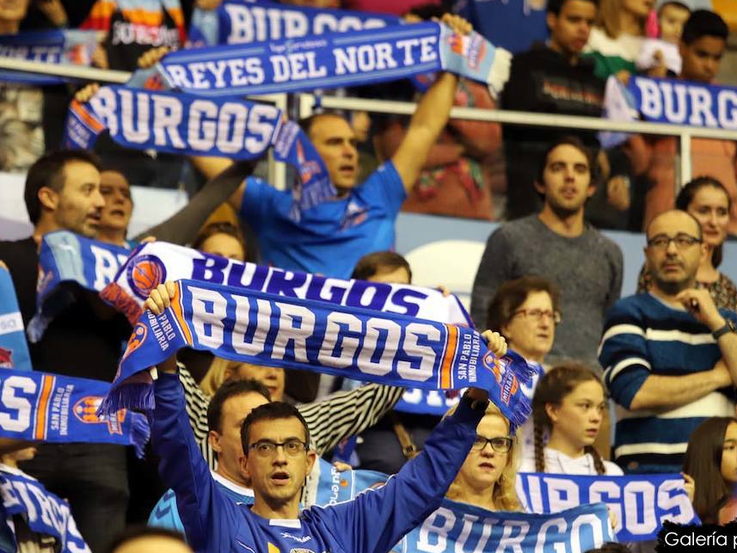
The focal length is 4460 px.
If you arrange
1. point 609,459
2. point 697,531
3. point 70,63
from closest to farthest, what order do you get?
point 697,531 → point 609,459 → point 70,63

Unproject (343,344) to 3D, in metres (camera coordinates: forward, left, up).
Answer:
(14.52, 0.08, -0.22)

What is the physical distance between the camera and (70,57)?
22337 mm

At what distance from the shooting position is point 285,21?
75.4 ft

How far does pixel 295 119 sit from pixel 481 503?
6670 mm

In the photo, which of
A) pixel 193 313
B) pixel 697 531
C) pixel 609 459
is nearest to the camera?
pixel 697 531

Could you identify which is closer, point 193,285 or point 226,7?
point 193,285

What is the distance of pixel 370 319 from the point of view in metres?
14.6

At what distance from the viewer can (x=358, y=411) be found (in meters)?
16.4

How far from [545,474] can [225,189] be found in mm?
3453

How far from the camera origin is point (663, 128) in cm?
2301

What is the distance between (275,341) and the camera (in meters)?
14.4

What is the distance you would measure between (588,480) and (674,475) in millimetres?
331

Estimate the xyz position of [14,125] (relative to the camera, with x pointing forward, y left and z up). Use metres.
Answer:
(20.79, 1.65, 0.71)

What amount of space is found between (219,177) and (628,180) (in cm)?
310

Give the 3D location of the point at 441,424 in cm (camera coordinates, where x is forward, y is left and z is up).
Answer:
(1407, -23, -47)

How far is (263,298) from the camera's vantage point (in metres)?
14.4

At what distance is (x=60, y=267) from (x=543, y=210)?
176 inches

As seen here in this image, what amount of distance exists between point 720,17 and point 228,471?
33.8 ft

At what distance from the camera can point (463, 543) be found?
15.3 m

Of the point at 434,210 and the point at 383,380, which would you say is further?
the point at 434,210

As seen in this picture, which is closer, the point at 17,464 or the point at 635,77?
the point at 17,464

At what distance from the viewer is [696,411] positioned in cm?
1827
